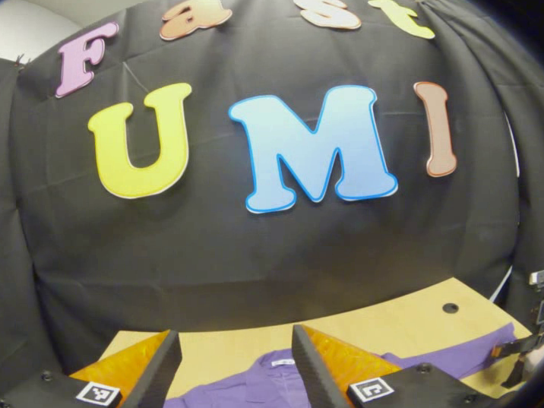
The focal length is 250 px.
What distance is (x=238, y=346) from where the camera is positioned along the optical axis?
2.600ft

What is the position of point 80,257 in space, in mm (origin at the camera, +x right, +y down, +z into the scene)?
(-887, 276, 847)

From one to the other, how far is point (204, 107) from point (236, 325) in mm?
962

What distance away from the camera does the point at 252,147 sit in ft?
2.453

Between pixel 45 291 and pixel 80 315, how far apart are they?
11.43 inches

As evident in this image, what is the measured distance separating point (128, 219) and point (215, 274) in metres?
0.427

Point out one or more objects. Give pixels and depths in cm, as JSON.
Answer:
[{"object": "light wooden table", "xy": [235, 357], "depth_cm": 72.4}]

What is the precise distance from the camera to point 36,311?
2.609 feet

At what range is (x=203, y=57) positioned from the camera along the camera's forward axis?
2.498ft

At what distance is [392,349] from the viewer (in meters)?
0.596

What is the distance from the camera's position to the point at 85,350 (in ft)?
2.996

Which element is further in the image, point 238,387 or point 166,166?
point 166,166

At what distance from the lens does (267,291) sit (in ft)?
2.744

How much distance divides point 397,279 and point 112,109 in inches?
55.46

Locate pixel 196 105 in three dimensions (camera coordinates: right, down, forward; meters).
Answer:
(-0.253, -0.402, 0.771)

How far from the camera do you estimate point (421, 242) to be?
0.844m

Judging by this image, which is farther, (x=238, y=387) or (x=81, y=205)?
(x=81, y=205)
